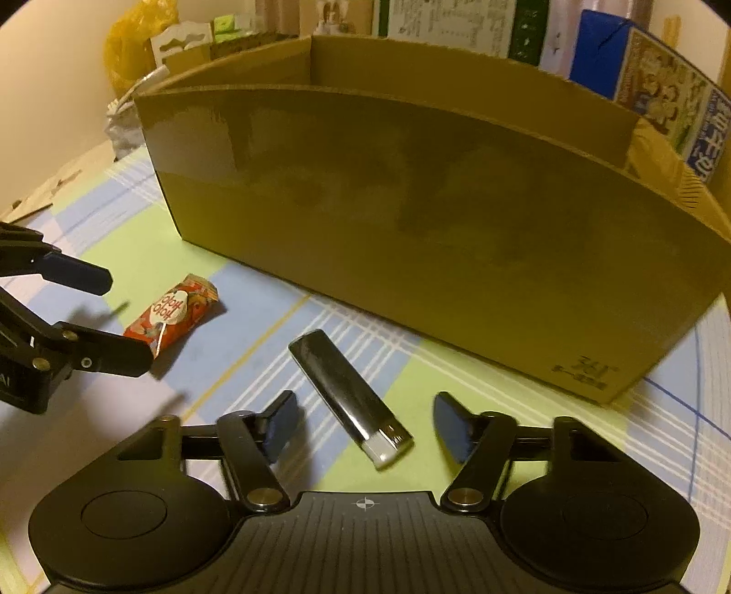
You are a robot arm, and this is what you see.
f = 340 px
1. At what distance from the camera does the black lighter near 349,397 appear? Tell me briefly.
Close to 165 millimeters.
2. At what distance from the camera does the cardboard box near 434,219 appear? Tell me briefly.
Close to 133 millimeters.
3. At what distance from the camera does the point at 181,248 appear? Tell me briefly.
Close to 243 millimeters.
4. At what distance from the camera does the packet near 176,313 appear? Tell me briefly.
Close to 181 millimeters.
